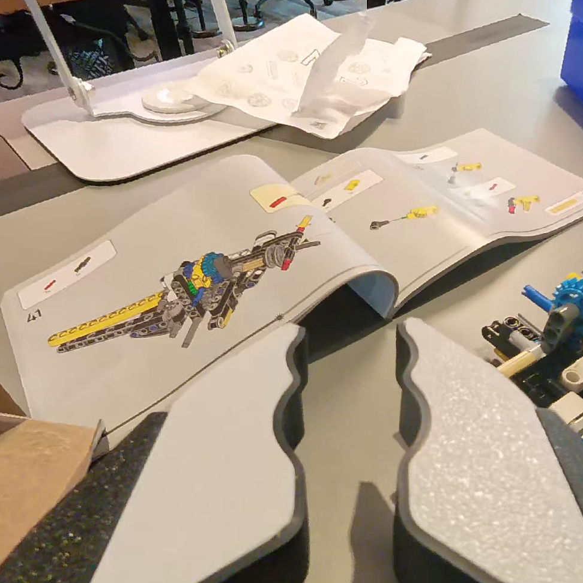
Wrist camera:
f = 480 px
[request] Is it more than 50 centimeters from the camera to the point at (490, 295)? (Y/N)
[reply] N
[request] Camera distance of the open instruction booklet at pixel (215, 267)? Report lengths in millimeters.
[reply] About 243 millimeters from the camera.
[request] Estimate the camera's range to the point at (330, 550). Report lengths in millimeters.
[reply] About 157 millimeters.
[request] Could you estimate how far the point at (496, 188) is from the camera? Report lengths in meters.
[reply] That's 0.319 meters.
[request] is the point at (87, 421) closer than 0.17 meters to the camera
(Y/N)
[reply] N
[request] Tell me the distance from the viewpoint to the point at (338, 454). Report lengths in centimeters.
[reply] It's about 18.6 centimeters away.
